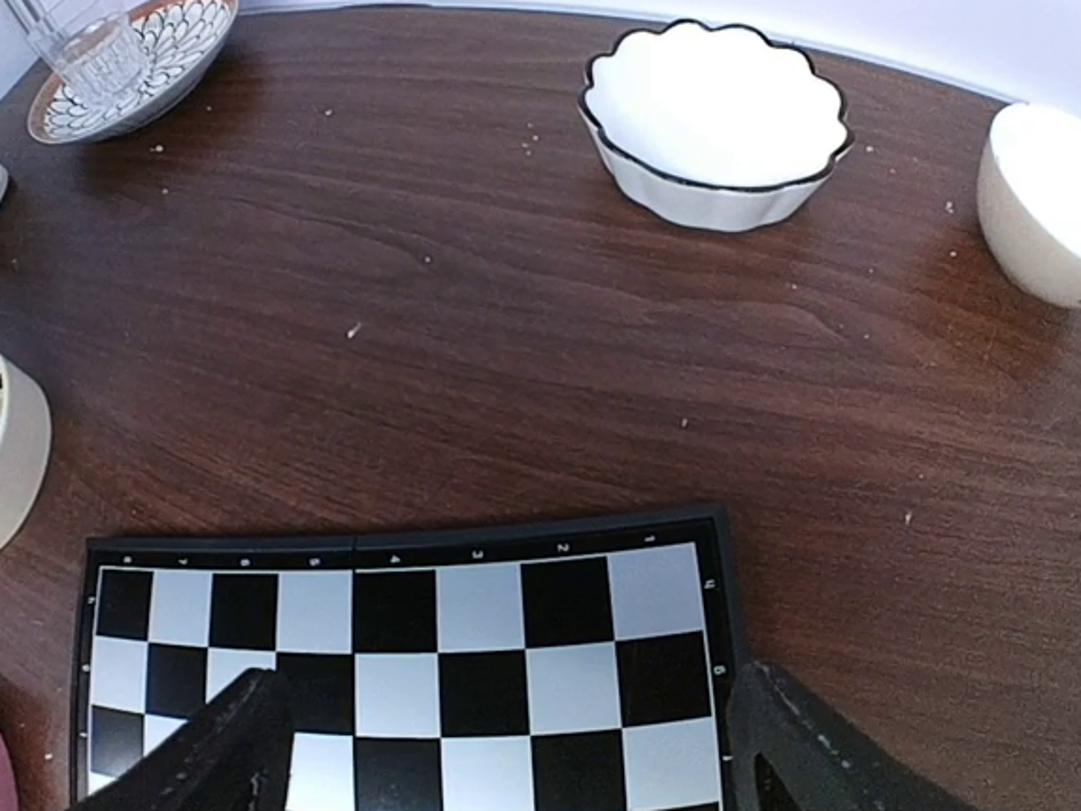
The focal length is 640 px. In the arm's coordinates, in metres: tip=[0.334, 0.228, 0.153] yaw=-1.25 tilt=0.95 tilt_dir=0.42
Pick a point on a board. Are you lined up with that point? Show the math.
Board: pixel (536, 672)
Going straight down, the gripper lands at: (563, 706)
Gap right in the picture: about -0.009 m
Gap up in the picture: about 0.013 m
Picture right, in the arm's axes = (cos(yaw), sin(yaw)) = (cos(-1.25), sin(-1.25)) = (0.315, -0.949)
Picture up, in the arm's axes = (-sin(yaw), cos(yaw)) = (0.949, 0.315)
Move = gap right * picture right + gap up * picture up = -0.009 * (0.315, -0.949) + 0.013 * (0.949, 0.315) = (0.010, 0.013) m
Target = tip + move = (0.334, 0.228) + (0.010, 0.013) = (0.344, 0.241) m
Distance to move = sqrt(0.010^2 + 0.013^2) = 0.016 m
Lined up (within 0.02 m)? 0.016 < 0.02, so yes
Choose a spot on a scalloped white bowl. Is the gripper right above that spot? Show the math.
Scalloped white bowl: pixel (715, 125)
Going straight down, the gripper lands at: (563, 706)
Gap right in the picture: about 0.103 m
Gap up in the picture: about 0.281 m
Picture right, in the arm's axes = (cos(yaw), sin(yaw)) = (cos(-1.25), sin(-1.25)) = (0.315, -0.949)
Picture up, in the arm's axes = (-sin(yaw), cos(yaw)) = (0.949, 0.315)
Move = gap right * picture right + gap up * picture up = 0.103 * (0.315, -0.949) + 0.281 * (0.949, 0.315) = (0.299, -0.009) m
Target = tip + move = (0.334, 0.228) + (0.299, -0.009) = (0.633, 0.219) m
Distance to move = sqrt(0.299^2 + (-0.009)^2) = 0.299 m
Lined up (within 0.02 m)? 0.299 >= 0.02, so no
